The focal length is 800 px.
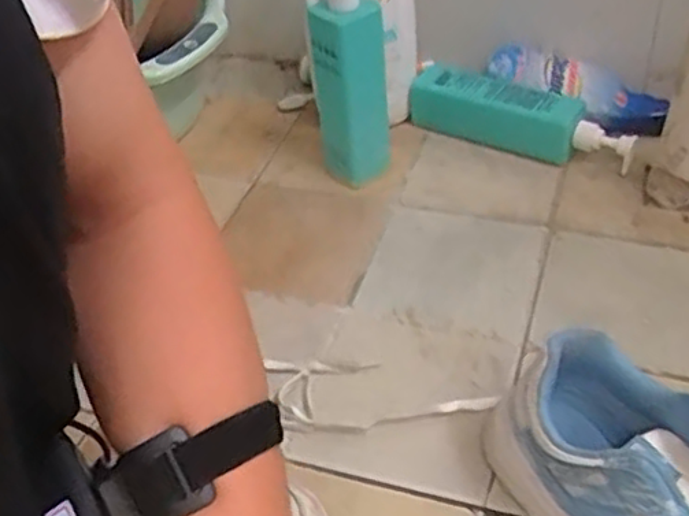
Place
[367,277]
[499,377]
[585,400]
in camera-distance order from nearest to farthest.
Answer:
[585,400]
[499,377]
[367,277]

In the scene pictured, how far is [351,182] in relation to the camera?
812 mm

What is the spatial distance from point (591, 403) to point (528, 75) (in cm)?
45.1

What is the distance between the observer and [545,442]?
480 millimetres

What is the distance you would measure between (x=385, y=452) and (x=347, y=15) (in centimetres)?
38.9

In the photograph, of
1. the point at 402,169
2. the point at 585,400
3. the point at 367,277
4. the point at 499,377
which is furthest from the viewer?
the point at 402,169

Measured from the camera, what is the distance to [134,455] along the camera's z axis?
349mm

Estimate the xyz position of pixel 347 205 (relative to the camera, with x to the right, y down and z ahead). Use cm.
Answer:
(0.3, -5.1, 79.7)

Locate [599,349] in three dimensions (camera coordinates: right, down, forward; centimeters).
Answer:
(15.8, 5.7, 49.3)

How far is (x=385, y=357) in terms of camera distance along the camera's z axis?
65.3 centimetres

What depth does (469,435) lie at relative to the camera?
23.18 inches

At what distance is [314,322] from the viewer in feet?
2.280

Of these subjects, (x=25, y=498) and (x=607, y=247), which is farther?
(x=607, y=247)

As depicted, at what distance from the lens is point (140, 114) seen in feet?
1.116

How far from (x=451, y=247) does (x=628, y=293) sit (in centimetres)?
16.1

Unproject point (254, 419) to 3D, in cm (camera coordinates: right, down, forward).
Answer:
(-4.2, 7.5, 37.1)

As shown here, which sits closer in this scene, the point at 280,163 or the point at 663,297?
the point at 663,297

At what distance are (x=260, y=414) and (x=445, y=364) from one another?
0.297m

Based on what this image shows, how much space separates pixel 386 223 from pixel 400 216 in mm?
20

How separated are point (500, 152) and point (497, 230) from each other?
13.6 centimetres

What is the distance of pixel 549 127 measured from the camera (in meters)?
0.815

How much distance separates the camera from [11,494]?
0.360 m

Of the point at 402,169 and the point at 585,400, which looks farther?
the point at 402,169
